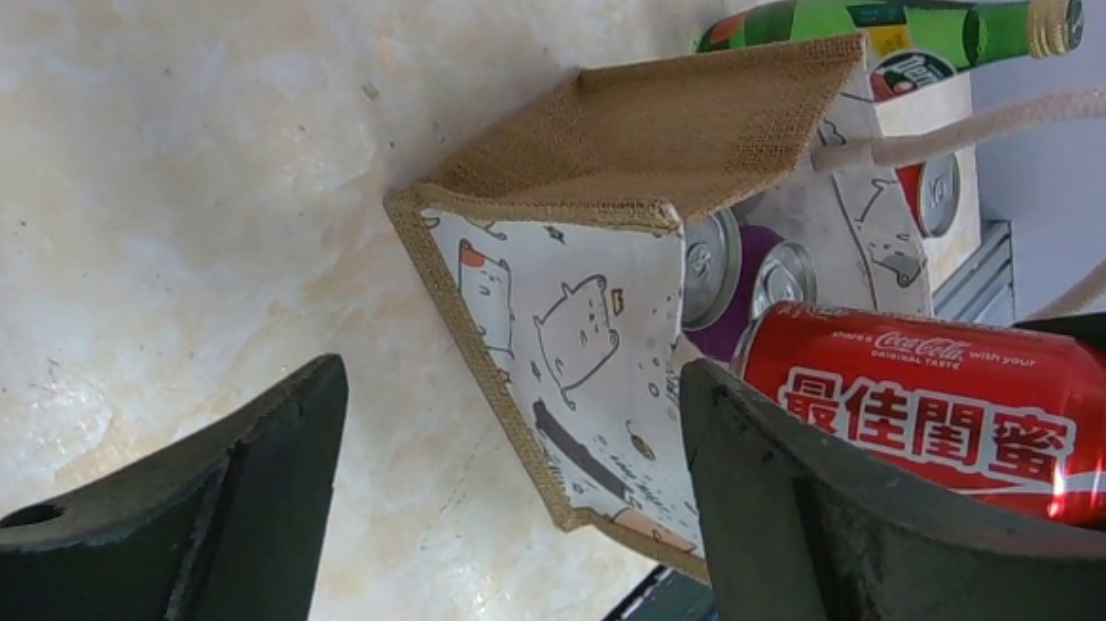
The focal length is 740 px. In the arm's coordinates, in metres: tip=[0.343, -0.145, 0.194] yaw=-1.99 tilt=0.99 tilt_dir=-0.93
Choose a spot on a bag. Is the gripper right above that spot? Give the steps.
Bag: pixel (593, 207)
Going straight down, the gripper lands at: (251, 312)
Gap right in the picture ≈ 0.076 m
Gap up in the picture ≈ 0.038 m
Picture right, in the arm's axes = (cos(yaw), sin(yaw)) = (cos(-1.99), sin(-1.99)) = (-0.407, -0.913)
Picture up, in the arm's axes = (-sin(yaw), cos(yaw)) = (0.913, -0.407)
Move = gap right × picture right + gap up × picture up = 0.076 × (-0.407, -0.913) + 0.038 × (0.913, -0.407) = (0.004, -0.085) m
Target = tip + move = (0.343, -0.145) + (0.004, -0.085) = (0.347, -0.230) m
Length of the move = √(0.004² + (-0.085)²) = 0.085 m
Lined up (within 0.02 m)? 0.085 ≥ 0.02, so no
